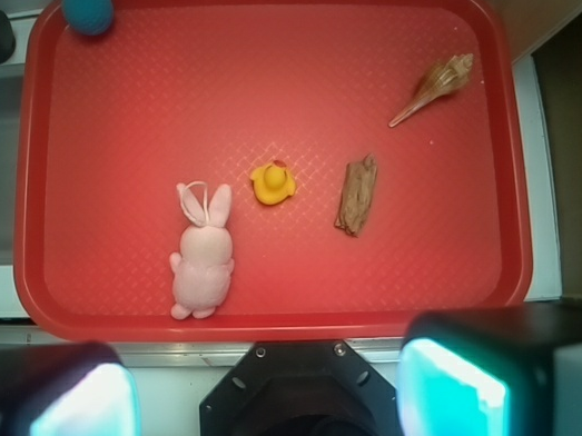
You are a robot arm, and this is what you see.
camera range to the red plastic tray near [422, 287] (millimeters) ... 292
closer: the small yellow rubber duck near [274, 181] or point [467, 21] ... small yellow rubber duck near [274, 181]
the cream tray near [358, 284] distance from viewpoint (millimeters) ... no cream tray visible
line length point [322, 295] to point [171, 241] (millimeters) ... 125
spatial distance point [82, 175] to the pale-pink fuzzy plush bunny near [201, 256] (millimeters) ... 131
